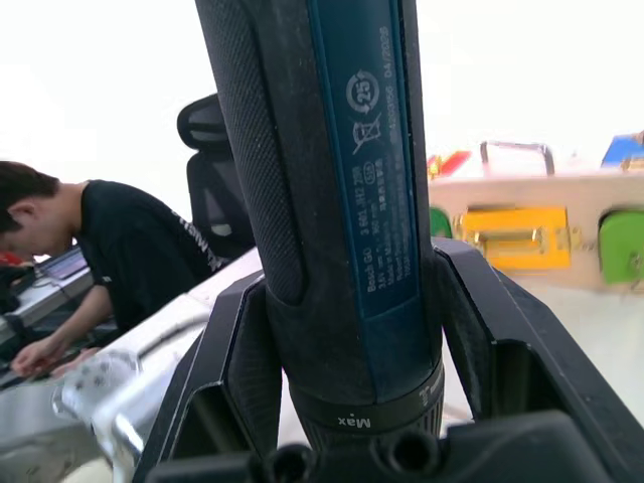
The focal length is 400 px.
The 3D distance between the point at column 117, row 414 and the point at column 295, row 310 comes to 0.195 m.
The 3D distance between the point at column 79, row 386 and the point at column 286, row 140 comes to 0.245 m.
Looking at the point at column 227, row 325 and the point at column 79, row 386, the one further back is the point at column 79, row 386.
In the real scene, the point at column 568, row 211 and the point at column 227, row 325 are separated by 0.401 m, point to point.
